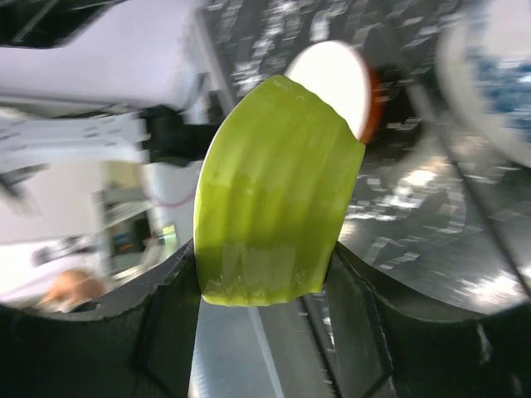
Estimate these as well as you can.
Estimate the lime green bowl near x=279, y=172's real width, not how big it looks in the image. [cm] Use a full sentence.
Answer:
Width-wise, the lime green bowl near x=279, y=172 comes in at 5.4 cm.
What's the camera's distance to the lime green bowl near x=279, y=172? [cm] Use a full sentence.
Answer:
Seen from the camera, the lime green bowl near x=279, y=172 lies at a depth of 11.1 cm.
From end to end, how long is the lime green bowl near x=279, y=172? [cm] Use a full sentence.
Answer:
Physically, the lime green bowl near x=279, y=172 is about 8.9 cm in length.
